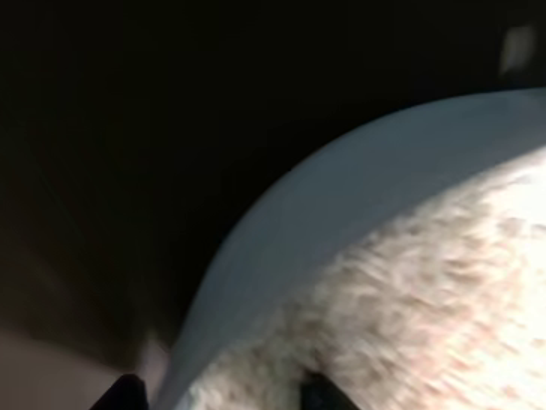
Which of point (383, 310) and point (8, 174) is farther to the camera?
point (383, 310)

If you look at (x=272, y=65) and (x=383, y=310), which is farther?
(x=383, y=310)

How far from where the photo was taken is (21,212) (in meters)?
0.079

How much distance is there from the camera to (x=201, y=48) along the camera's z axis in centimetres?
7.3

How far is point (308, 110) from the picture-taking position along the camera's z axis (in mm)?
80

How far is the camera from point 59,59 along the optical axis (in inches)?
2.77

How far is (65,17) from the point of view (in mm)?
68

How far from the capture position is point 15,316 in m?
0.087

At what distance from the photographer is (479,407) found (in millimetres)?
116

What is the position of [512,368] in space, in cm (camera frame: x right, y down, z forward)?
(5.4, 3.8, 11.5)

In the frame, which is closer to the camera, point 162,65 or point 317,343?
point 162,65

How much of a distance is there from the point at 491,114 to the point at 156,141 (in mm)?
55

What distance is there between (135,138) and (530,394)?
0.360 ft

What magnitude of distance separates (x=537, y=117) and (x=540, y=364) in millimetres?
63

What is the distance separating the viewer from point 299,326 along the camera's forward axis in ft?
0.301

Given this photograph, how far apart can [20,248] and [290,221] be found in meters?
0.048

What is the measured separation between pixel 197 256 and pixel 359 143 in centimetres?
3.4

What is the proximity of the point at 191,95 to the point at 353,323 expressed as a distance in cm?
5.2

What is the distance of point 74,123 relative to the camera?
0.074 metres

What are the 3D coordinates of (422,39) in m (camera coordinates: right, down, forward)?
(0.023, -0.025, 0.078)

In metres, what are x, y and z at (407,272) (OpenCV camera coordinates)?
(0.025, 0.013, 0.095)
